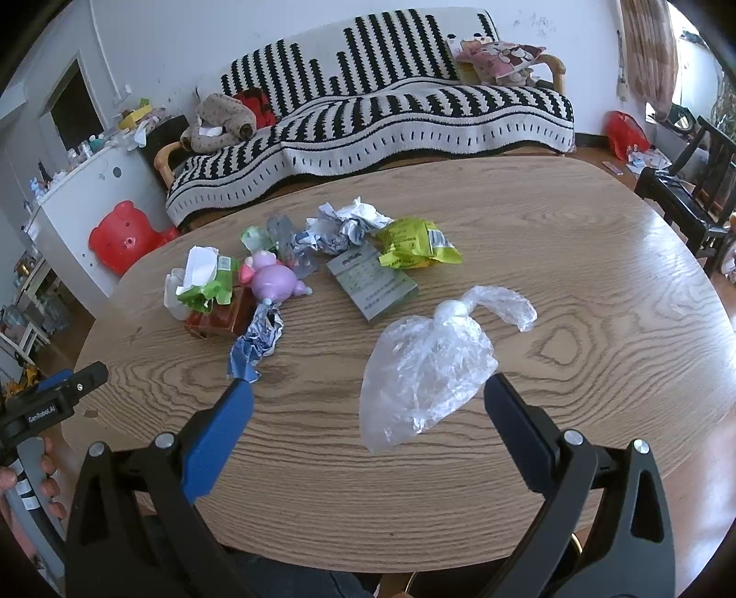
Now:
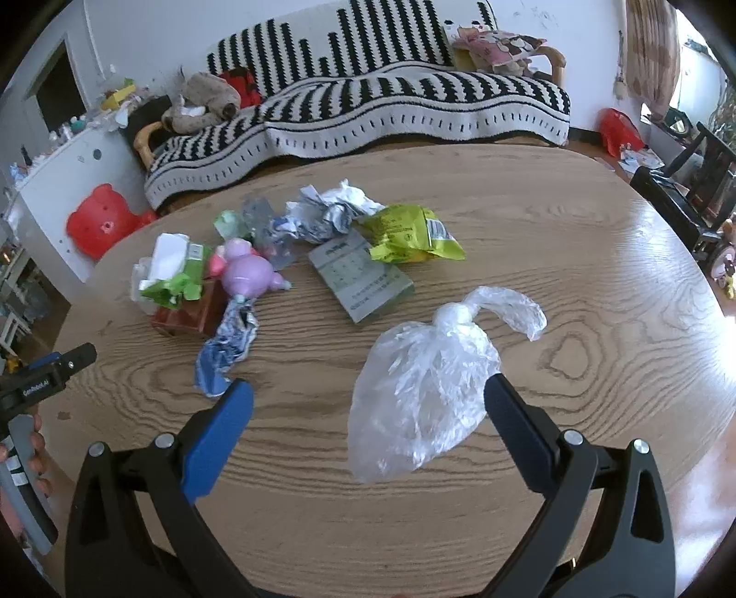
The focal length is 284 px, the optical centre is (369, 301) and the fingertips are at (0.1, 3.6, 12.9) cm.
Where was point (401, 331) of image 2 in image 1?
[404, 323]
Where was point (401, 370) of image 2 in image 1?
[402, 353]
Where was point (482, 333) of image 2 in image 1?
[475, 324]
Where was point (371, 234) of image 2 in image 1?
[381, 245]
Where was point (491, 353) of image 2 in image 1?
[483, 341]
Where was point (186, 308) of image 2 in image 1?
[217, 312]
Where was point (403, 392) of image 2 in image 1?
[403, 369]
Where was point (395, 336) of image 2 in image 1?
[399, 327]
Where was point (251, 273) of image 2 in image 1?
[277, 280]
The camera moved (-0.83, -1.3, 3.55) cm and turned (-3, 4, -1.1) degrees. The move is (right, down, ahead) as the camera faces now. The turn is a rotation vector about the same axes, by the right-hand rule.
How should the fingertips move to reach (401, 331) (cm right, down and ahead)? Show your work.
Same point in image 1: (404, 323)
Lens distortion: small
Corrected for the turn = (404, 323) rotated by (3, -4, 1.1) degrees = (384, 308)
Shift in y = 308 - 331 = -23 px
Pixels from centre = 308 - 301 = 7 px
Depth = (focal length * move down - pixels from centre * move ahead) / shift = (284 * (-1.3) - 7 * 3.55) / (-23) = (-369.2 - 24.85) / (-23) = -394.05 / (-23) = 17.1 cm
Right of the camera = (x - centre x) * depth / focal length = (401 - 369) * 17.1 / 284 = 1.9 cm
Down from the camera = (y - centre y) * depth / focal length = (331 - 301) * 17.1 / 284 = 1.8 cm
From the fingertips = (right, down, depth) - fingertips = (1.9, 1.8, 17.1) - (0.1, 3.6, 12.9) = (1.8, -1.8, 4.2) cm
Between the fingers? no
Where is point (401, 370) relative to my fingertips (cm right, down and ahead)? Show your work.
Same point in image 1: (402, 353)
Lens distortion: small
Corrected for the turn = (402, 353) rotated by (3, -4, 1.1) degrees = (381, 338)
Shift in y = 338 - 370 = -32 px
Pixels from centre = 338 - 301 = 37 px
Depth = (focal length * move down - pixels from centre * move ahead) / shift = (284 * (-1.3) - 37 * 3.55) / (-32) = (-369.2 - 131.35) / (-32) = -500.55 / (-32) = 15.6 cm
Right of the camera = (x - centre x) * depth / focal length = (401 - 369) * 15.6 / 284 = 1.8 cm
Down from the camera = (y - centre y) * depth / focal length = (370 - 301) * 15.6 / 284 = 3.8 cm
From the fingertips = (right, down, depth) - fingertips = (1.8, 3.8, 15.6) - (0.1, 3.6, 12.9) = (1.7, 0.2, 2.7) cm
Between the fingers? no
